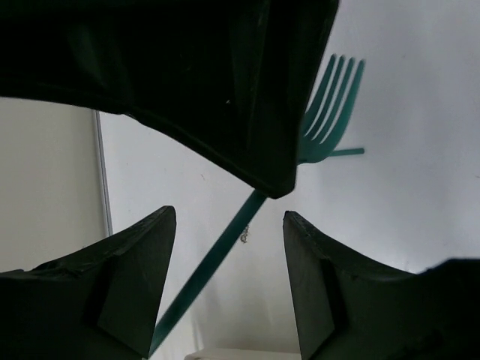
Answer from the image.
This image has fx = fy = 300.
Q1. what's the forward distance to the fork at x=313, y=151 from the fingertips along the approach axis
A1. 15 mm

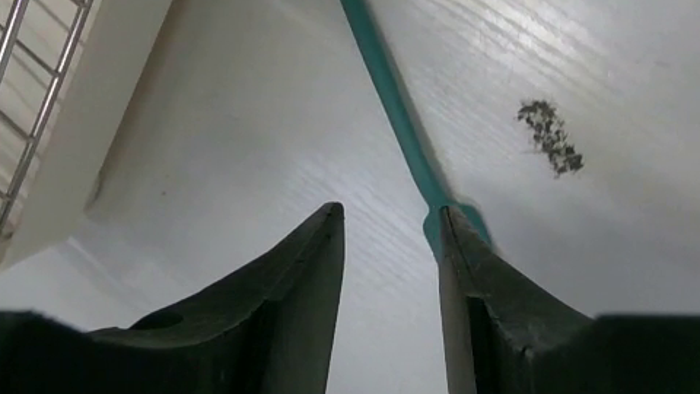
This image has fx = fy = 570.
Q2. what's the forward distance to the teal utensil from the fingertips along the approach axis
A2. 50 mm

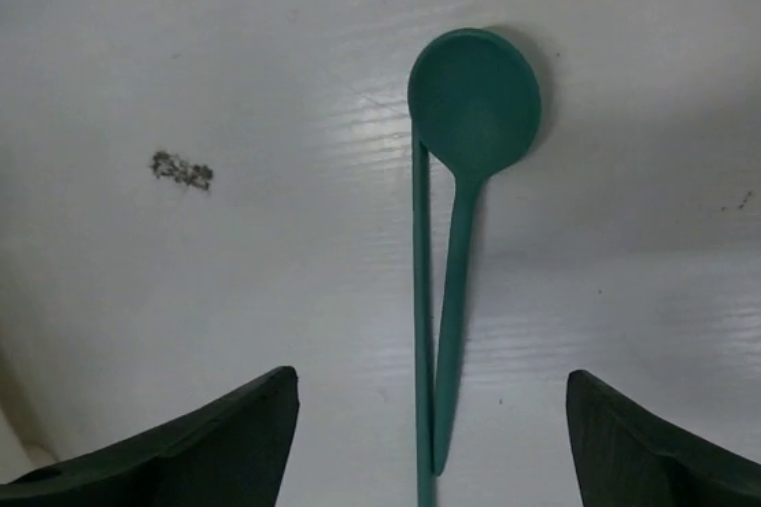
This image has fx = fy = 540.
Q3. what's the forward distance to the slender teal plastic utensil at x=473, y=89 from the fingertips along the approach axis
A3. 69 mm

